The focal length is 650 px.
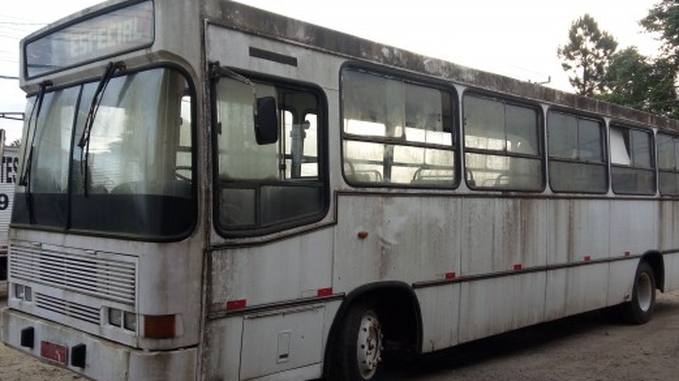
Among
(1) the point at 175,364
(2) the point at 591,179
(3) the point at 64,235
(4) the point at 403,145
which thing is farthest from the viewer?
(2) the point at 591,179

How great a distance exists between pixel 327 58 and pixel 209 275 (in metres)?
2.11

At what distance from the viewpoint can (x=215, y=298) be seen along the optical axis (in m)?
4.44

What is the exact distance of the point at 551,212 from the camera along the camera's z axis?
25.7 feet

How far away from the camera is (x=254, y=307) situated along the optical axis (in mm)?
4689

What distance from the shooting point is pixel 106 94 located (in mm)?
4797

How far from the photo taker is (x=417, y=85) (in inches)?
249

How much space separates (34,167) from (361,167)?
2.71 m

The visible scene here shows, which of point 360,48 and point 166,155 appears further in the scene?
point 360,48

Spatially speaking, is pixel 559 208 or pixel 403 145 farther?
pixel 559 208

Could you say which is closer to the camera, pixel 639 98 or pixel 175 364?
pixel 175 364

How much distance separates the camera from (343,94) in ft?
18.2

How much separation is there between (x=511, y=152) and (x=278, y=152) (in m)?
3.39

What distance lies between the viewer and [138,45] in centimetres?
454

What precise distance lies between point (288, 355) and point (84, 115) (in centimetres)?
237

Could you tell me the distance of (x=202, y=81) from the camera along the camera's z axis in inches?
175

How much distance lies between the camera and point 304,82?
5.20m

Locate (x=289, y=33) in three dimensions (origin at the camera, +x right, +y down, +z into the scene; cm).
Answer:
(-38, -122, 511)

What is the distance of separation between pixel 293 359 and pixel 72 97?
2.68 meters

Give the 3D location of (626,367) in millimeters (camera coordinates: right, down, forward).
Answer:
(3103, 1912, 6926)

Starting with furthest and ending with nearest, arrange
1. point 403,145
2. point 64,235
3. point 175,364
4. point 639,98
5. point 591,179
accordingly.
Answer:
1. point 639,98
2. point 591,179
3. point 403,145
4. point 64,235
5. point 175,364

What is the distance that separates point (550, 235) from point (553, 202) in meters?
0.40

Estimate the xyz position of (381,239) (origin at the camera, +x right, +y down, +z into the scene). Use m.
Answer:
(0.37, 0.43, 5.75)
